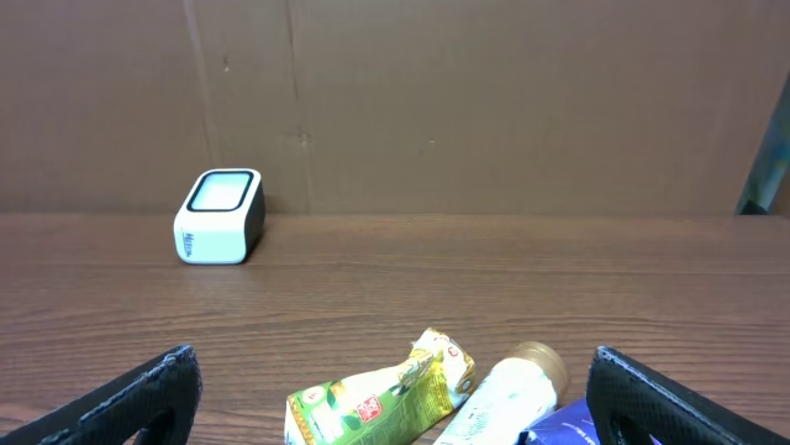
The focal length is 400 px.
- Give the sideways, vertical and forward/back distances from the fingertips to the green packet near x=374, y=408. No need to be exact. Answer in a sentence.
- Getting the fingertips onto the green packet near x=374, y=408 requires moving 1 cm to the left, 14 cm down and 11 cm forward.
